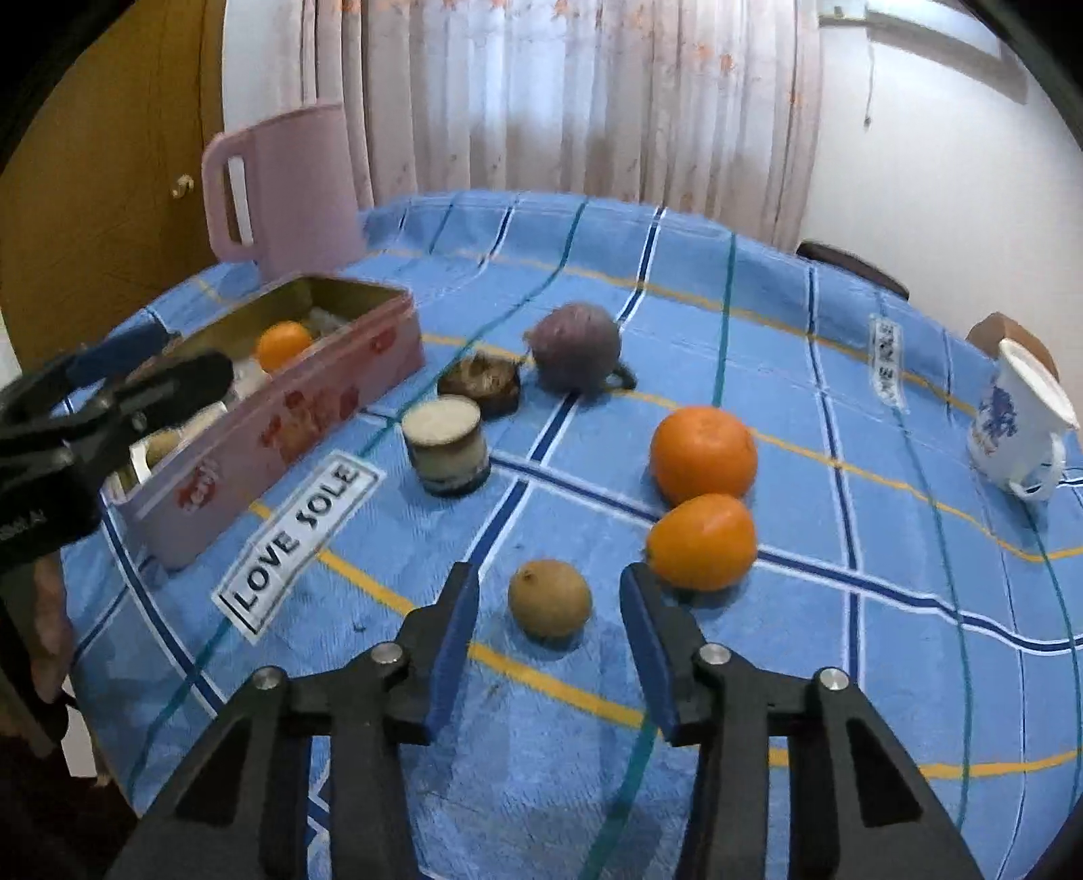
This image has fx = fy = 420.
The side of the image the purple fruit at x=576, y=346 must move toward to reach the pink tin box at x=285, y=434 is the left.
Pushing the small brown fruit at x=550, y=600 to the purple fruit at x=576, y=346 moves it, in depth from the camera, farther
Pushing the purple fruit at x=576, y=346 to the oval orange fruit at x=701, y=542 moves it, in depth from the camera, closer
